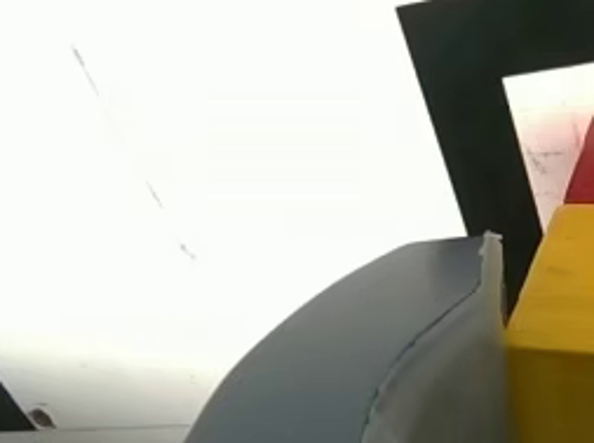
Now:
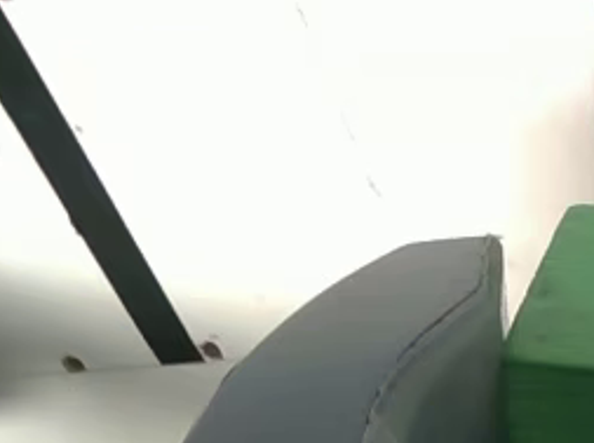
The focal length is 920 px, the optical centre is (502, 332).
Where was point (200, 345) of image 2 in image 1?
[30, 413]
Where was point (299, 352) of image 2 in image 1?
on the gripper
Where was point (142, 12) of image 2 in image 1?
out of view
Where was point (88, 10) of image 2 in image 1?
out of view
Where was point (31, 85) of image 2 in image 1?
out of view
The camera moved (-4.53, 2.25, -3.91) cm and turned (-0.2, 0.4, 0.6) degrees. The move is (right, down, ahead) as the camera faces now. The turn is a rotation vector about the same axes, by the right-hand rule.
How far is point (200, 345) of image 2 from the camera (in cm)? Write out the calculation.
In image 1: (30, 413)
Lens distortion: small
Corrected for the turn = (30, 413) rotated by (0.2, -0.4, -0.6) degrees = (23, 415)
Shift in x = 23 − 200 = -177 px
Pixels from centre = 23 − 502 = -479 px
Depth = (focal length × move right − pixels from centre × move ahead) / shift = (920 × (-4.53) − (-479) × (-3.91)) / (-177) = (-4167.6 − 1872.89) / (-177) = -6040.49 / (-177) = 34.1 cm
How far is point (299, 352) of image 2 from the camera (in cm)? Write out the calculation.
In image 1: it moves with the camera, so can't triangulate
Depth by eye ≈ 9.6 cm
